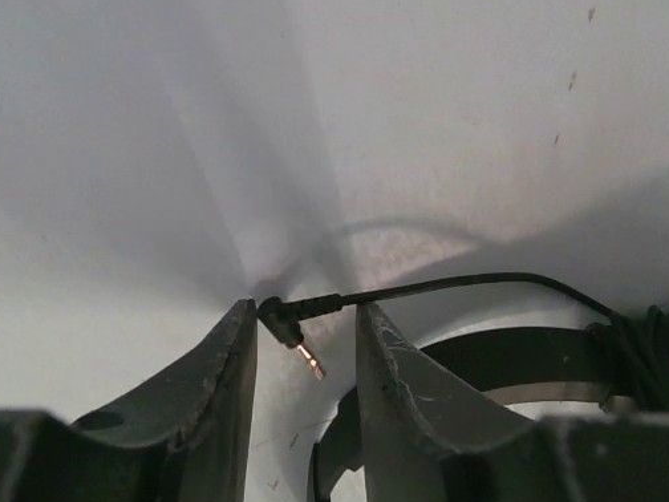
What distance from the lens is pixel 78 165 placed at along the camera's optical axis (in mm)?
128

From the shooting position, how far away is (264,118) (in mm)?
131

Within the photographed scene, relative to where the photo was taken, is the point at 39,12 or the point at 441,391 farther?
the point at 39,12

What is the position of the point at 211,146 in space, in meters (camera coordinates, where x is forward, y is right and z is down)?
(0.131, -0.029, -0.024)

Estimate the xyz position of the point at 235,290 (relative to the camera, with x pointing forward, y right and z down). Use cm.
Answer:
(15.0, -2.6, 1.0)

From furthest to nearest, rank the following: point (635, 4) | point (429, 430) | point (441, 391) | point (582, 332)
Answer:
point (582, 332) → point (635, 4) → point (441, 391) → point (429, 430)

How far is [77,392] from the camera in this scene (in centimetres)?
15.6

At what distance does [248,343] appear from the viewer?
0.395 feet

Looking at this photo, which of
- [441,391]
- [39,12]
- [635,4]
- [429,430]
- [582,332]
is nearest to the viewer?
[429,430]

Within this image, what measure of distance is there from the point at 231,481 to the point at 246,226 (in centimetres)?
6.8

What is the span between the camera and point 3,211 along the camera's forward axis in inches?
5.10

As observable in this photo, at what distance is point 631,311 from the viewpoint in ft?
0.582

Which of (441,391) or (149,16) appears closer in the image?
(441,391)

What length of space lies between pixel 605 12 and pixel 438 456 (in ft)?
0.406

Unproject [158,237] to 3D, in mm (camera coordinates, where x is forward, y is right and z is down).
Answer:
(139, -44, -3)

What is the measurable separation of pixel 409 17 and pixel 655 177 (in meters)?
0.083

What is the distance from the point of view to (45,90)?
0.392ft

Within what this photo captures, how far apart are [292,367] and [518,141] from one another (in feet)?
0.285

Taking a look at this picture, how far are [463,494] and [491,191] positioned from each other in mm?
110

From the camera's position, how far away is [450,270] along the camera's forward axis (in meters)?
0.159

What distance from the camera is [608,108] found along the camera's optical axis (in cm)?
14.5

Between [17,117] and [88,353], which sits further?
[88,353]

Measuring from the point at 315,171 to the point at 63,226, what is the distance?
6.2cm
